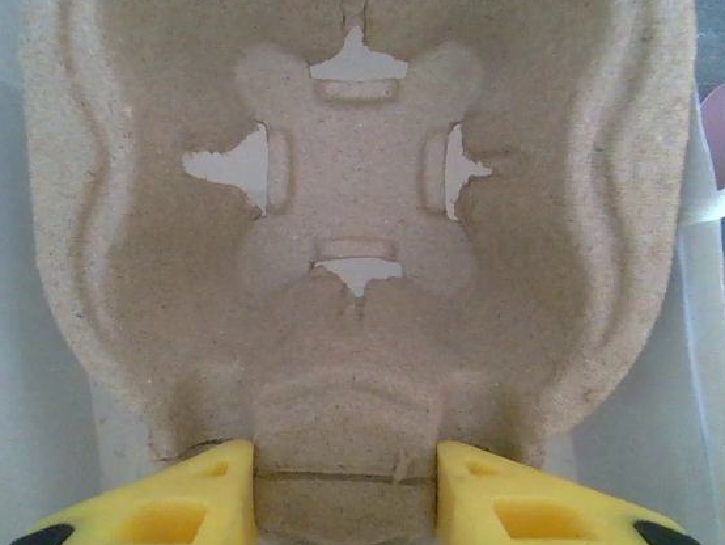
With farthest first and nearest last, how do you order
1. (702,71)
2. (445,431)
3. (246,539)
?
(702,71) > (445,431) > (246,539)

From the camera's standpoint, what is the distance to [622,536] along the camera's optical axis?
0.200 feet

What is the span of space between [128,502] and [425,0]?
9.6 centimetres

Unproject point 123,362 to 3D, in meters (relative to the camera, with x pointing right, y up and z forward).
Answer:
(-0.041, -0.015, 0.086)

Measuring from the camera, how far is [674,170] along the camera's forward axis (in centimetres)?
7.5

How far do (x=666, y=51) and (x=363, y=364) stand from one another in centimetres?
6.5

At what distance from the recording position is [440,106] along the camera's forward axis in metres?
0.107

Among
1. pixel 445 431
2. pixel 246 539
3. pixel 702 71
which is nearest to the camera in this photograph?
pixel 246 539

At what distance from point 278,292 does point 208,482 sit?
4.3cm

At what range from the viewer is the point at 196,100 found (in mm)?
96

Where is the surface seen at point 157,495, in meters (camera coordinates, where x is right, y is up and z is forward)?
(-0.029, -0.031, 0.070)

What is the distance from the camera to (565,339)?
0.280 ft

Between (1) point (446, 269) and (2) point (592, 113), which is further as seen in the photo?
(1) point (446, 269)

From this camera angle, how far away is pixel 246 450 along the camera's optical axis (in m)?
0.083

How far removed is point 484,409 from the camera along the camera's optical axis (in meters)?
0.093

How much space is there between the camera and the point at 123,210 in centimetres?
8.2

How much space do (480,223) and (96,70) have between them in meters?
0.073

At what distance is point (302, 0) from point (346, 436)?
0.078 metres

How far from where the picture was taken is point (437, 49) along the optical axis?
10.3 centimetres

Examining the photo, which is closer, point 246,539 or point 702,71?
point 246,539

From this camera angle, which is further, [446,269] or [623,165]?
[446,269]

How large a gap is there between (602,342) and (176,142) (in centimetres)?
8.0

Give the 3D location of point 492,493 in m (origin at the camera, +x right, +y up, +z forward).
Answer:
(0.018, -0.031, 0.071)
